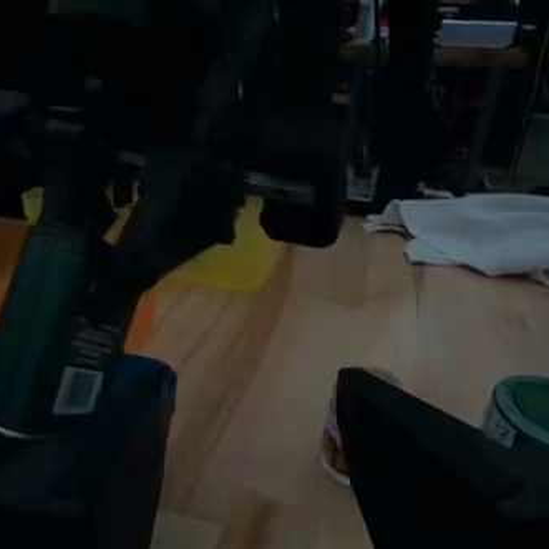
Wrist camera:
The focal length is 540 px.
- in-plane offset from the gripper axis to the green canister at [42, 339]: 7.4 centimetres to the left, 2.8 centimetres down
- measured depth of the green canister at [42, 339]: 20.6 centimetres
